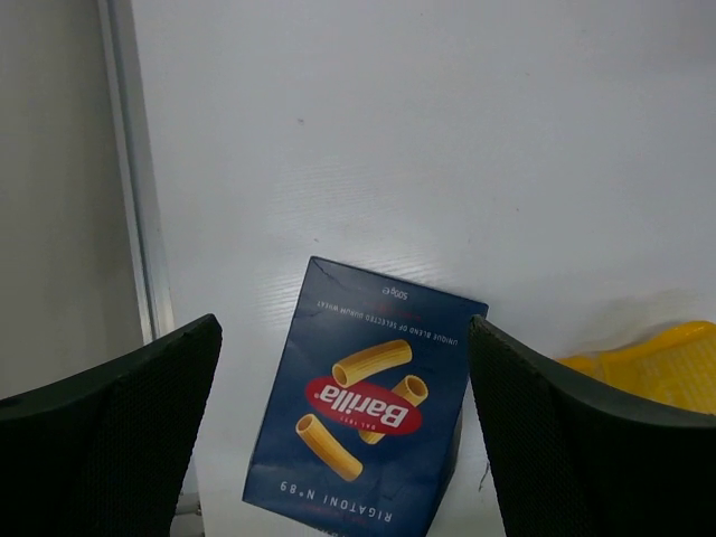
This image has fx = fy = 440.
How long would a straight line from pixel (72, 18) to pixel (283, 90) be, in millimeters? 236
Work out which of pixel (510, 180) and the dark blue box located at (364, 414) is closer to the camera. dark blue box located at (364, 414)
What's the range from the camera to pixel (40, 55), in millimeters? 398
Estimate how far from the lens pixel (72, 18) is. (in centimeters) 44.3
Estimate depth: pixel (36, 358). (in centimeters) 41.2
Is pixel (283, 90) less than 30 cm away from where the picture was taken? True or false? false
